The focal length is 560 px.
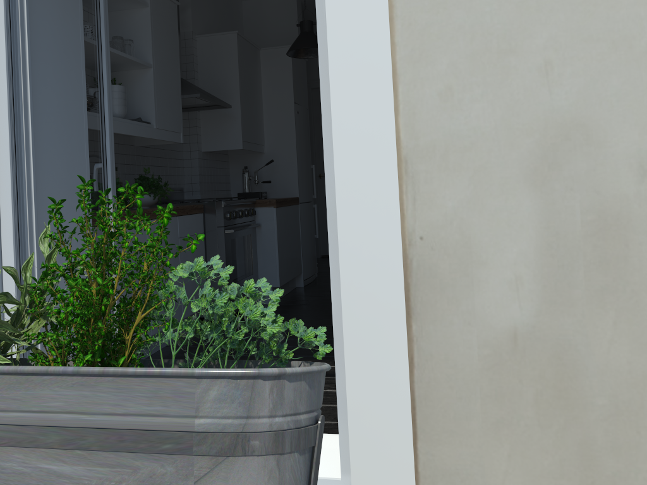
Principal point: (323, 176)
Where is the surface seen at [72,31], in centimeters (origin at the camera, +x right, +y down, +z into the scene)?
(-491, -284, 1089)

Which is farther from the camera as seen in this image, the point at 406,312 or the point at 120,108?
the point at 120,108

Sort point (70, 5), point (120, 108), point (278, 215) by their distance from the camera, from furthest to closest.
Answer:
point (70, 5)
point (278, 215)
point (120, 108)

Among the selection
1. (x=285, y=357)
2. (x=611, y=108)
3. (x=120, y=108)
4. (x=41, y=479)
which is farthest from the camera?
(x=120, y=108)

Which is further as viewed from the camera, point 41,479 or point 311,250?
point 311,250

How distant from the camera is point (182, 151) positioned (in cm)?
489

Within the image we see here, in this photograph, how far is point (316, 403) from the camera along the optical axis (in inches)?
21.1

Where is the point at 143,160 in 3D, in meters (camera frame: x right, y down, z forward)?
(-1.37, -0.12, 4.24)

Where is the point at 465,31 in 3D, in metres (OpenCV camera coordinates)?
(0.36, -0.37, 1.40)

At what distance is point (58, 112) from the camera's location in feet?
35.6

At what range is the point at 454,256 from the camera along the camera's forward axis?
4.60 feet

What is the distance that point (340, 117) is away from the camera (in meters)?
1.56

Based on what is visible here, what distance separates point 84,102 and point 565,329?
34.6 feet

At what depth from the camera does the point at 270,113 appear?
5500mm

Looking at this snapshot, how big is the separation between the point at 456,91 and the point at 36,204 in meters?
1.53

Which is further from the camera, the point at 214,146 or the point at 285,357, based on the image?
the point at 214,146

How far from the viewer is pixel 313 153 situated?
7691 millimetres

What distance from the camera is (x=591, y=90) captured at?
1343 mm

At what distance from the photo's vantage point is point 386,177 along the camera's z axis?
5.02 ft

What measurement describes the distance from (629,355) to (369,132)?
840mm

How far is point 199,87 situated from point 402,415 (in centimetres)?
396

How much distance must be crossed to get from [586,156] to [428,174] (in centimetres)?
38

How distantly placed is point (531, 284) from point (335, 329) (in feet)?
1.96
